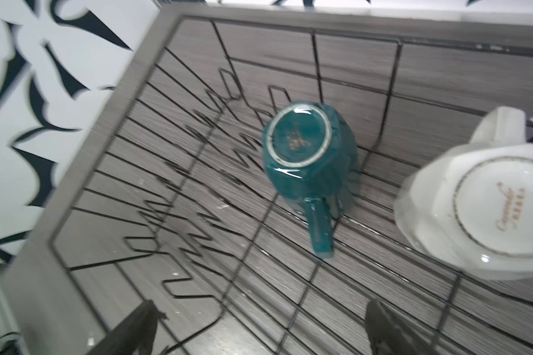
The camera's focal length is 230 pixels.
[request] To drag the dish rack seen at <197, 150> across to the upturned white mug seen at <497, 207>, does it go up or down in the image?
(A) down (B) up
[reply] A
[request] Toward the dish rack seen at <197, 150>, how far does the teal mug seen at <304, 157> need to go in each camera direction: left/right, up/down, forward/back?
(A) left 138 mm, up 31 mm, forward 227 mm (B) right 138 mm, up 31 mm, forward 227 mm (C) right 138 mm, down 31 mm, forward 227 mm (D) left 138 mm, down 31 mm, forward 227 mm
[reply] A
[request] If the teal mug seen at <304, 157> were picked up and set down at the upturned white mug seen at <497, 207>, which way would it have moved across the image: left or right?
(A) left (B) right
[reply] B
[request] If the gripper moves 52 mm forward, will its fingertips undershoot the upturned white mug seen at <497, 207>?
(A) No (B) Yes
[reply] A
